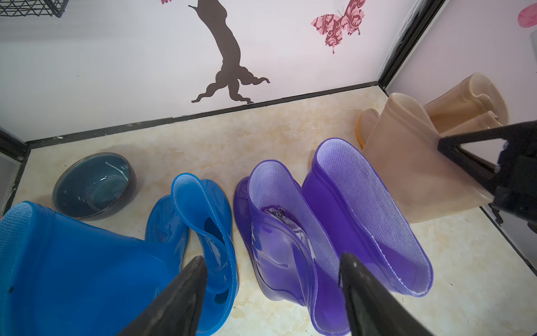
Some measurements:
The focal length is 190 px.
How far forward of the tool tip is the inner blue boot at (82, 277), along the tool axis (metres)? 0.057 m from the fingertips.
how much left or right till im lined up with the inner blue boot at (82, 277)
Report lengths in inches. Roughly 7.4 in left.
